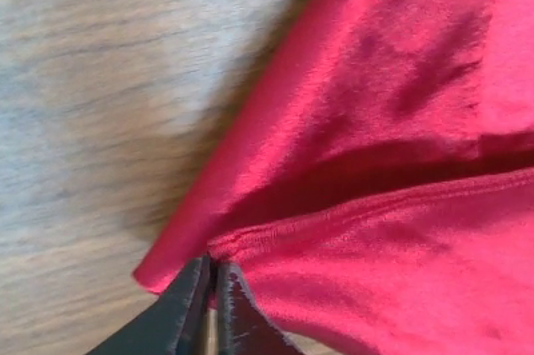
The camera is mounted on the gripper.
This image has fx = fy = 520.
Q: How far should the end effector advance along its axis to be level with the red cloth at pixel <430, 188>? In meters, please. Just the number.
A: 0.058
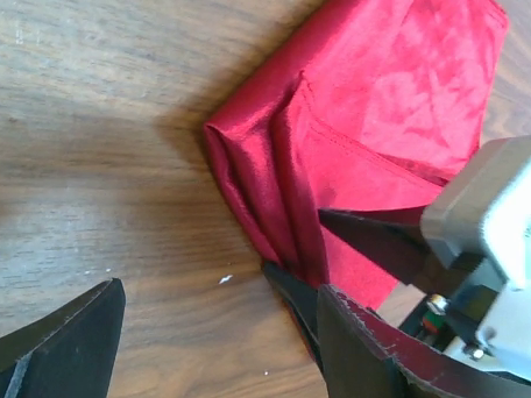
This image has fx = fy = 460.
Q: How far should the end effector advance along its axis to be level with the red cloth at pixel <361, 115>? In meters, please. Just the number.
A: 0.170
